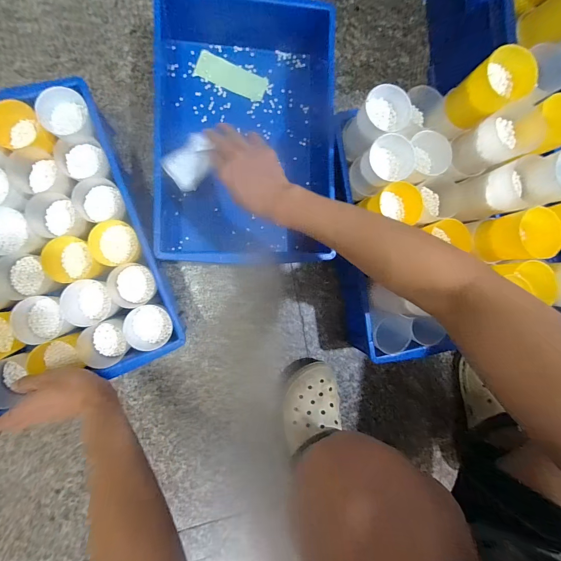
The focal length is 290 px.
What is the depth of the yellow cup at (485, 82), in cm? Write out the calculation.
Edges: (451, 125), (531, 53)
Real span ≈ 14.1 cm
Span in the image = √((531 - 451)² + (125 - 53)²) = 108 px
Depth = focal length · real span / span in the image = 290 · 14.1 / 108 = 37.9 cm
